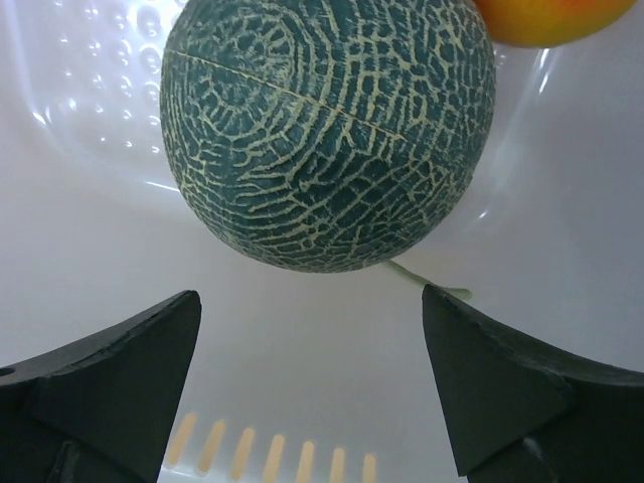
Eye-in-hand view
How far away along the pointing direction is the orange-yellow fruit at (543, 15) from the gripper fingertips? Measure in inches. Digits only. Answer: 2.7
Which way is the orange-yellow fruit at (543, 15), left or right of the gripper jaws? Answer: right
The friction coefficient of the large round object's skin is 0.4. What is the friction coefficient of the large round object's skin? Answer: Its friction coefficient is 0.4.
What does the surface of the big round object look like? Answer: It is dark green and covered in a raised, pale net-like pattern.
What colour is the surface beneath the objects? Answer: White
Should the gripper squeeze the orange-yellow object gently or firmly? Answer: Gently
